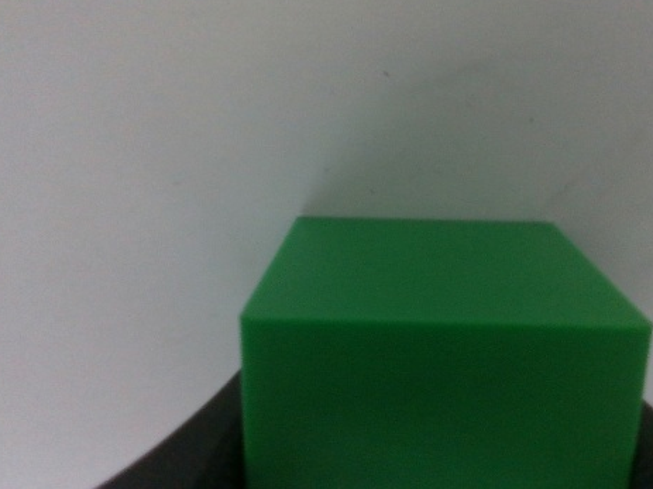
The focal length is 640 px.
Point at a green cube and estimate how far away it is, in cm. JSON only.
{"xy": [446, 341], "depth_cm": 8.1}
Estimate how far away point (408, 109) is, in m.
0.122
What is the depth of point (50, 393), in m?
0.135
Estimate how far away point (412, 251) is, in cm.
10.7
